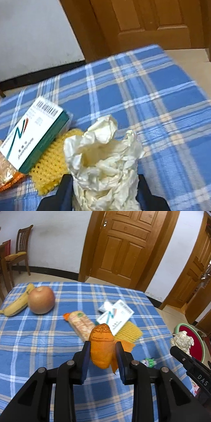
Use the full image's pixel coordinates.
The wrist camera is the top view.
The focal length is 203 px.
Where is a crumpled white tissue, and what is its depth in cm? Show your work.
Pixel: (107, 177)
Endpoints: (73, 181), (137, 170)
Size in pixels = √((137 - 73)² + (181 - 170)²) = 65 px
True size ≈ 3.5 cm
Distance from the camera = focal length · true size / size in pixels = 203 · 3.5 / 65 = 10.9 cm
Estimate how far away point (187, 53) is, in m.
1.293
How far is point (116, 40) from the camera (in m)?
1.482
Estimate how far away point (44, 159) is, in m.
0.229
